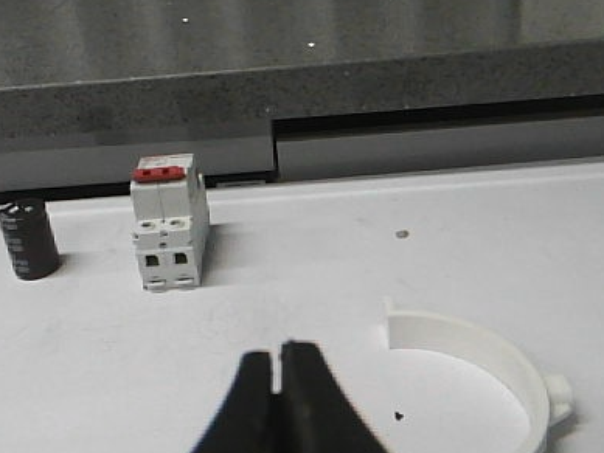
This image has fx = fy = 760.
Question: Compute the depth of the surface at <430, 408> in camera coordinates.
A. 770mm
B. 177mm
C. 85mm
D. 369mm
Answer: D. 369mm

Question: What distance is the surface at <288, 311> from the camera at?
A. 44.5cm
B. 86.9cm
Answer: A. 44.5cm

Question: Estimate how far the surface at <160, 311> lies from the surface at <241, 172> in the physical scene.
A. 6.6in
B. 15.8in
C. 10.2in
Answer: A. 6.6in

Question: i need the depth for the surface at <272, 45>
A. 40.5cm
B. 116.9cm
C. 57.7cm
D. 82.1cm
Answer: C. 57.7cm

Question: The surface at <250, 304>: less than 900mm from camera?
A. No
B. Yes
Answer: B. Yes

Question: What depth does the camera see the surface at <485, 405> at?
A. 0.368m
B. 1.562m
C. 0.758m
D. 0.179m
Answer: A. 0.368m

